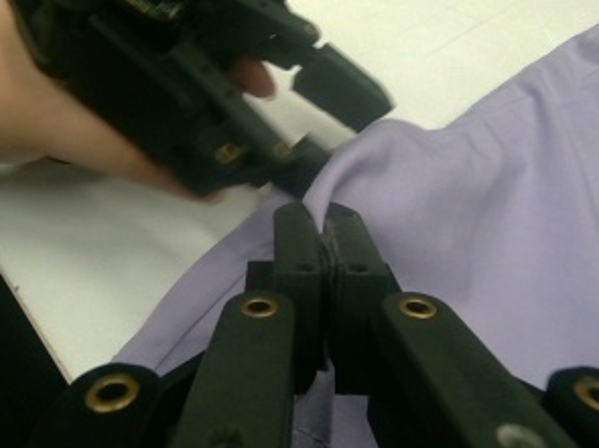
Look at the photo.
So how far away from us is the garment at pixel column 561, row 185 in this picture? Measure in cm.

19.4 centimetres

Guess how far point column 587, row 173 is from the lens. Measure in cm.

20.2 centimetres

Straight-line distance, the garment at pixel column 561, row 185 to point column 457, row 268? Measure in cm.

6.8 centimetres

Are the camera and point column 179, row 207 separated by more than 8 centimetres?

yes

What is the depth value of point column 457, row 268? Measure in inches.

6.6 inches

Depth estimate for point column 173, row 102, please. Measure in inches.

4.8 inches

